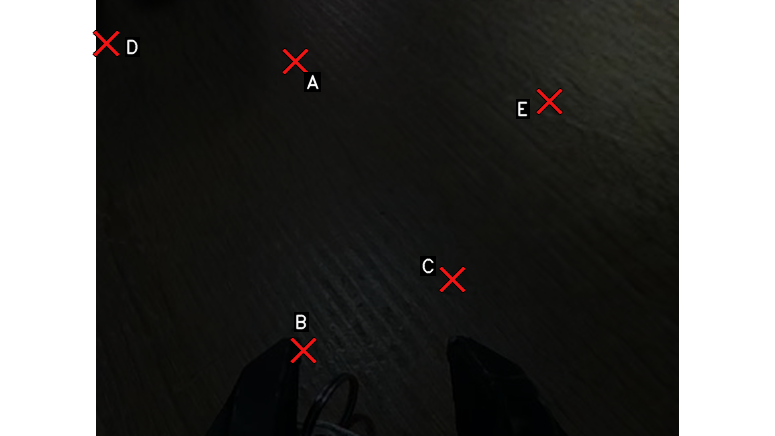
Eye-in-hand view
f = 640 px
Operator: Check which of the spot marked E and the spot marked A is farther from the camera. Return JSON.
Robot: {"value": "spot marked A"}
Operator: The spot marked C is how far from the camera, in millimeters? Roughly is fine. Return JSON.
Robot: {"value_mm": 139}
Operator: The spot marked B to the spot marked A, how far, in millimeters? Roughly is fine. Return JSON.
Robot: {"value_mm": 98}
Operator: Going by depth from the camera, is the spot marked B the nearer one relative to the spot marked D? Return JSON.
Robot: {"value": true}
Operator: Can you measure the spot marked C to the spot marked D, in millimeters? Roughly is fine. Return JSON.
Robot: {"value_mm": 157}
